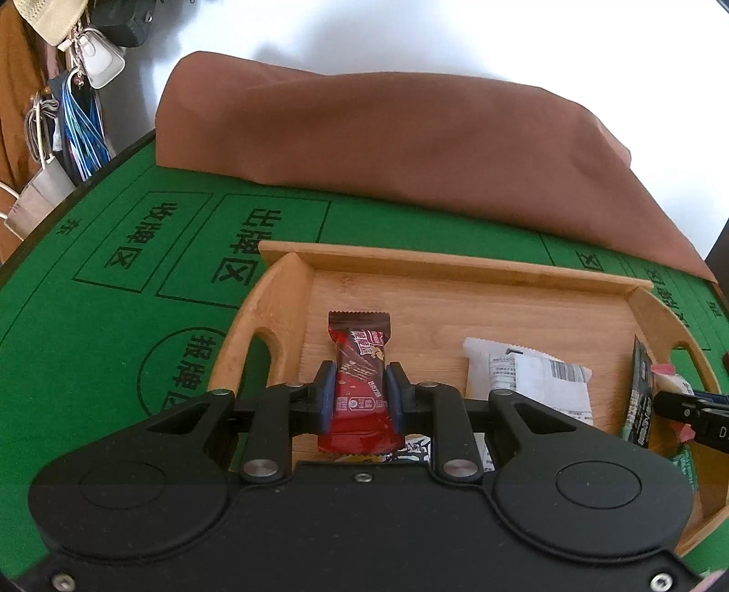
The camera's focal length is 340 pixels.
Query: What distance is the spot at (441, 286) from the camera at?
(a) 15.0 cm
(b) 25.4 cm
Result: b
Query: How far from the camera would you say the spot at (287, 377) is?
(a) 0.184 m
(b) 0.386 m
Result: a
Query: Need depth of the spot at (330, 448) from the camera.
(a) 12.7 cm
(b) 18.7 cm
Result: a
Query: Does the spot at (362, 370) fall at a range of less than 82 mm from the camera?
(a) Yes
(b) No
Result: b
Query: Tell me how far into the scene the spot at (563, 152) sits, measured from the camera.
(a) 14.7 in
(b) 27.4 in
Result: a
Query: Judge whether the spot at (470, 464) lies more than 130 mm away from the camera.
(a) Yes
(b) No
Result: b
